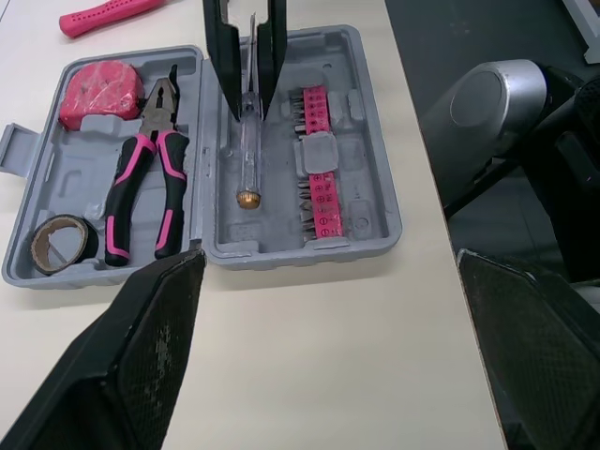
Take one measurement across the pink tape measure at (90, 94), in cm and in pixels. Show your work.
True span: about 6.1 cm
Endpoints: (62, 101), (142, 84)
Span in the image = sqrt((142 - 62)^2 + (101 - 84)^2) = 82 px
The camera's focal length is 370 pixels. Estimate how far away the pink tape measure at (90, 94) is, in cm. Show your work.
Distance = focal length * true span / span in the image = 370 * 6.1 / 82 = 27.5 cm
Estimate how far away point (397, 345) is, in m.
0.204
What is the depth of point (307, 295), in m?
0.220
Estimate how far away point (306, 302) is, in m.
0.218
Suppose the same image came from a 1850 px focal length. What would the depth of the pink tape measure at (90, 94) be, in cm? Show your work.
Distance = focal length * true span / span in the image = 1850 * 6.1 / 82 = 137.6 cm
